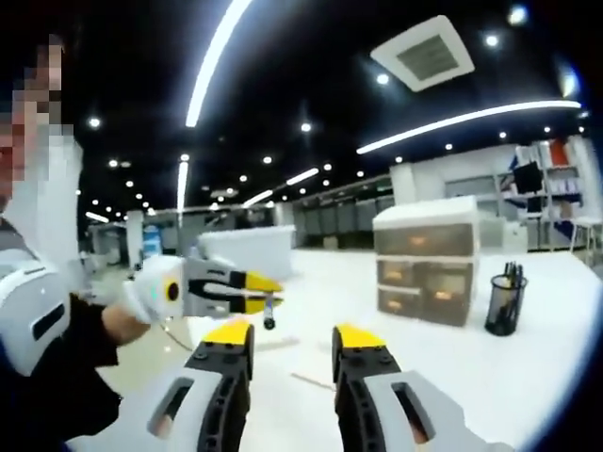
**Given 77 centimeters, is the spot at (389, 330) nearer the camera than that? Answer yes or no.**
Yes.

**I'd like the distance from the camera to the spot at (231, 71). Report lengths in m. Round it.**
1.63 meters.

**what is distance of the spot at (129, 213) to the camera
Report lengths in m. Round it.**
4.87 meters.

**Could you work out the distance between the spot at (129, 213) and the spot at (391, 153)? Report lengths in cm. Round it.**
811 centimeters.

